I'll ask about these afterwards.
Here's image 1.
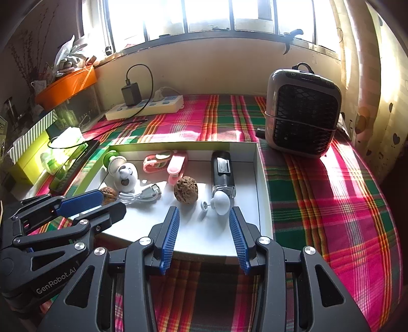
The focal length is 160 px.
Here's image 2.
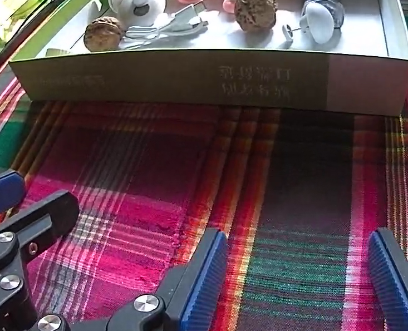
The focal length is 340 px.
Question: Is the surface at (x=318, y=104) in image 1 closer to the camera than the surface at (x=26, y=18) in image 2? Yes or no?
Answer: yes

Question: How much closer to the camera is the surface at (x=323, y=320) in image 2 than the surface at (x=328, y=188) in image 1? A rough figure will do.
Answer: 7 centimeters

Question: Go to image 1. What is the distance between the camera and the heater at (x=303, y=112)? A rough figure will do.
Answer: 17 centimeters

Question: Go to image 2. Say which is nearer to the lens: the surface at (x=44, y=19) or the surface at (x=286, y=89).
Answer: the surface at (x=286, y=89)

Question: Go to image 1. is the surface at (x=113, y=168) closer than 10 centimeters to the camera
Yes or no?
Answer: no

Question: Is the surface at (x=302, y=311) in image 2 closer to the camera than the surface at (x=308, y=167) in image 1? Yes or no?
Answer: yes

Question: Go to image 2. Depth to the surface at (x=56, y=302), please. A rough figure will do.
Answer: 13 centimeters

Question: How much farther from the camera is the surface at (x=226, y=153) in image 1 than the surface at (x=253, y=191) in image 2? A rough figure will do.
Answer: 7 centimeters

